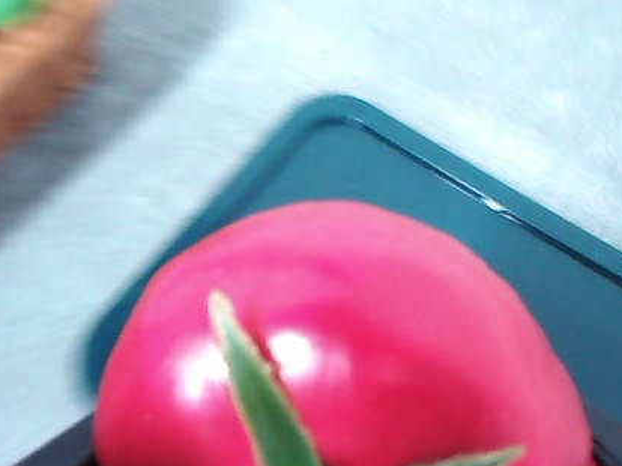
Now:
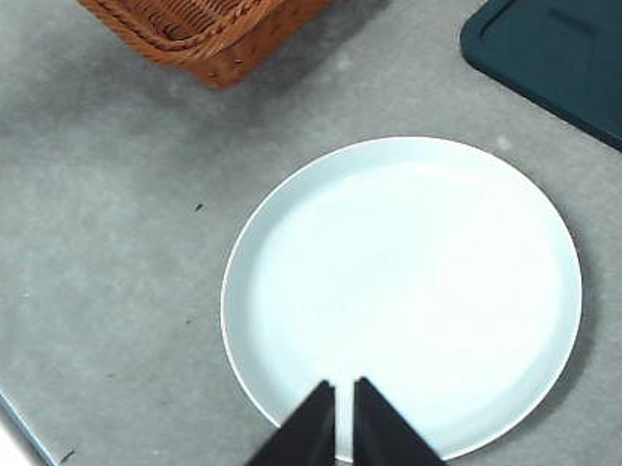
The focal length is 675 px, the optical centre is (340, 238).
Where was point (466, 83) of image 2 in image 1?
hidden
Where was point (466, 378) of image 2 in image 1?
out of view
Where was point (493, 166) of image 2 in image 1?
out of view
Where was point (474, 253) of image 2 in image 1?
out of view
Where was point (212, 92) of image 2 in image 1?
out of view
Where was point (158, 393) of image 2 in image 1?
out of view
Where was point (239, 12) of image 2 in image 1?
out of view
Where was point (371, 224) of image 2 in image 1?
out of view
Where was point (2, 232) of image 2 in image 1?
out of view
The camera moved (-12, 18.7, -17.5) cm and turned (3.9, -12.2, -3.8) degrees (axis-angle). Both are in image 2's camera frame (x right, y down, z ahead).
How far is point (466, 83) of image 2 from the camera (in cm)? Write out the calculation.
In image 1: hidden, so can't triangulate
Estimated depth ≈ 42.7 cm
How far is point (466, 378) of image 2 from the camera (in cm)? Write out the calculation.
In image 1: out of view, so can't triangulate
Estimated depth ≈ 33.4 cm
